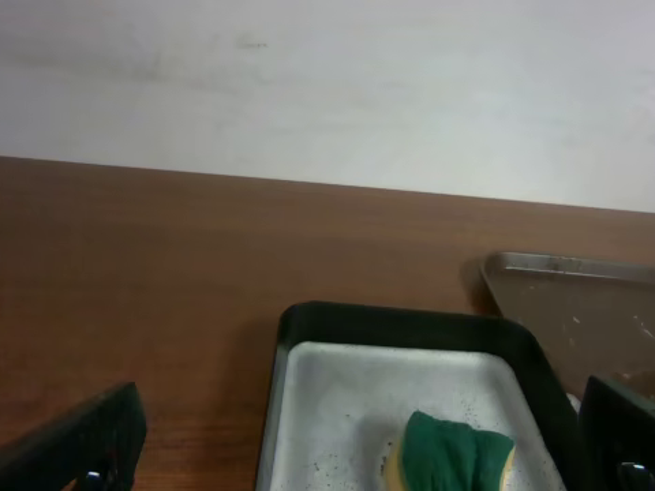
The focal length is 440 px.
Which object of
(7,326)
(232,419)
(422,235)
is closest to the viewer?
(232,419)

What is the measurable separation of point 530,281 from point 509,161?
0.241 m

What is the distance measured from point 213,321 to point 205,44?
352 mm

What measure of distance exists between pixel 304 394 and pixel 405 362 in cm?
8.3

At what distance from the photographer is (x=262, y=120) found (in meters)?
0.586

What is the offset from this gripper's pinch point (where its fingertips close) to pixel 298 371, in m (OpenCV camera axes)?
(-0.028, 0.056, 0.223)

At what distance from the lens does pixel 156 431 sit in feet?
0.901

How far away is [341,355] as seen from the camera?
13.25 inches

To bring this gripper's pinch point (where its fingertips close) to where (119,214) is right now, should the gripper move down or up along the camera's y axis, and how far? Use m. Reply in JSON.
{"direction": "up", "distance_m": 0.067}

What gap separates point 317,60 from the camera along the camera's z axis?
1.816ft

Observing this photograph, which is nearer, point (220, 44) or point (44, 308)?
point (44, 308)

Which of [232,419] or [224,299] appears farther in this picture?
[224,299]

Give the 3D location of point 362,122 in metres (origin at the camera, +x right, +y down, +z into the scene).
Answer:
(0.048, -0.165, 0.593)

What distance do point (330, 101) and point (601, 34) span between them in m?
0.366

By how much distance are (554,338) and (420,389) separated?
0.153 metres

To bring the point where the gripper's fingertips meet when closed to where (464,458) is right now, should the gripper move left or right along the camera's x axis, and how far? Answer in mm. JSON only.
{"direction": "right", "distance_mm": 68}

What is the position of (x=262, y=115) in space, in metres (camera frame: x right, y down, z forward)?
(-0.082, -0.168, 0.582)

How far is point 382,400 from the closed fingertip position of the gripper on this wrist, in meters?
0.222

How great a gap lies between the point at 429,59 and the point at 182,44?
0.990 ft

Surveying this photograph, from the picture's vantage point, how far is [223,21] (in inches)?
20.80

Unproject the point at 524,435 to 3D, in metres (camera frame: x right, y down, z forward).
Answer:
(0.132, 0.127, 0.284)

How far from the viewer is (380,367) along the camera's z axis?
328 millimetres

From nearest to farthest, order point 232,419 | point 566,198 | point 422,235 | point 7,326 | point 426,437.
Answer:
point 426,437 < point 232,419 < point 7,326 < point 422,235 < point 566,198

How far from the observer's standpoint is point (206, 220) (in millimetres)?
504

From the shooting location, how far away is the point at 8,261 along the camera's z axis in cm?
40.6

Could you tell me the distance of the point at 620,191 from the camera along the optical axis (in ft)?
2.167

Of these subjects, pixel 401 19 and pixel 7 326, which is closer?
pixel 7 326
